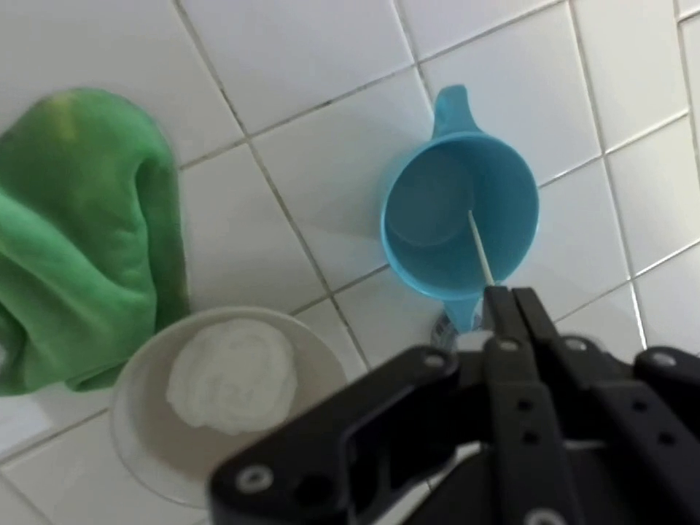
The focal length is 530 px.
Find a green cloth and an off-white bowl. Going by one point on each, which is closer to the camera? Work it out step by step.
Green cloth: at (65, 256), depth ≈ 27.1 cm
Off-white bowl: at (172, 453), depth ≈ 31.6 cm
Compare the depths: 27.1 < 31.6
Answer: green cloth
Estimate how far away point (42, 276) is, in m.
0.267
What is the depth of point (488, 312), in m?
0.156
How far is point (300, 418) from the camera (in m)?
0.102
